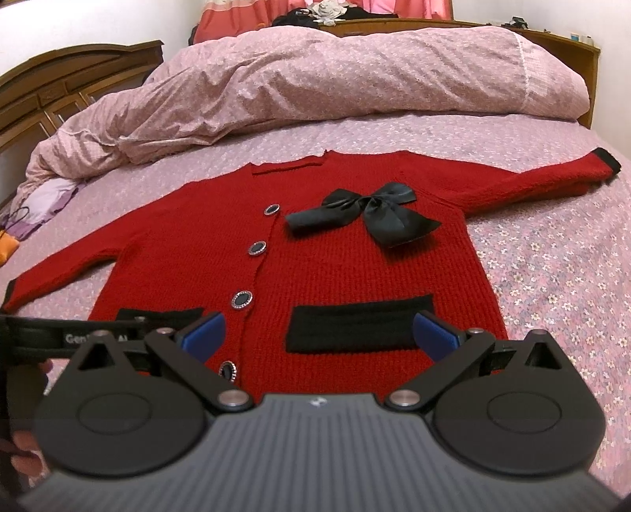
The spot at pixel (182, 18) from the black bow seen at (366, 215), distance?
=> 115.8 inches
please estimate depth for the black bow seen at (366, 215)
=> 10.3 inches
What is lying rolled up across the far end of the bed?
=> A pink duvet
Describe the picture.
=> A red cardigan with black trim and a black bow is spread out on a bed with floral pink bedding, with a gripper in the foreground.
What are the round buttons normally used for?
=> Fastening the cardigan
